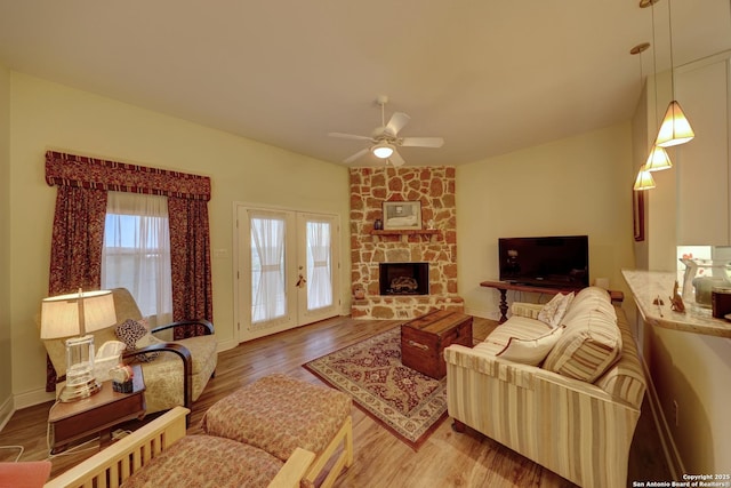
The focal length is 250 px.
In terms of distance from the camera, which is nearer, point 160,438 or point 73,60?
point 160,438

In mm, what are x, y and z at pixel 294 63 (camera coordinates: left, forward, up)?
(593, 2090, 1499)

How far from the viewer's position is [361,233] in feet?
16.0

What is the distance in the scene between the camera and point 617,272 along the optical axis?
3.45m

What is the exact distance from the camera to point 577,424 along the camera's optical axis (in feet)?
4.30

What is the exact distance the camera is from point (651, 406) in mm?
2037

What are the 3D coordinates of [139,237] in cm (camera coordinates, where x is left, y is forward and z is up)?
(245, 273, 7)

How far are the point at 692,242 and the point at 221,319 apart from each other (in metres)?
4.93

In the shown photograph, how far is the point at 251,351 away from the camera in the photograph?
130 inches

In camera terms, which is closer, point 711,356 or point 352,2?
point 711,356

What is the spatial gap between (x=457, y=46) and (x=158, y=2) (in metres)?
2.03

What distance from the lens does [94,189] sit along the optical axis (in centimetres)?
242

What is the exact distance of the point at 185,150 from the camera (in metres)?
3.04

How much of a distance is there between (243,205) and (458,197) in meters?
3.80

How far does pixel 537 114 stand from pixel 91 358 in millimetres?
4649

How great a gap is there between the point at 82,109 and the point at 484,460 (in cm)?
449

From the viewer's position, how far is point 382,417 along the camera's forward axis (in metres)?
2.01

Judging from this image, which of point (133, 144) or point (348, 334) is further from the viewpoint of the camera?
point (348, 334)

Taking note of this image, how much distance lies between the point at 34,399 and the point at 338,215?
157 inches

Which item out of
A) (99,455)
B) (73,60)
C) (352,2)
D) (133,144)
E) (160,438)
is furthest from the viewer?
(133,144)

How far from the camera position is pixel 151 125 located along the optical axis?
280 centimetres

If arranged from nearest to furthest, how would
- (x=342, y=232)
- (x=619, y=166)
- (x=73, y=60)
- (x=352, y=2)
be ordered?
(x=352, y=2) < (x=73, y=60) < (x=619, y=166) < (x=342, y=232)

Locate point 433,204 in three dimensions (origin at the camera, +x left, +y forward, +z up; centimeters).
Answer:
(-131, 486, 77)
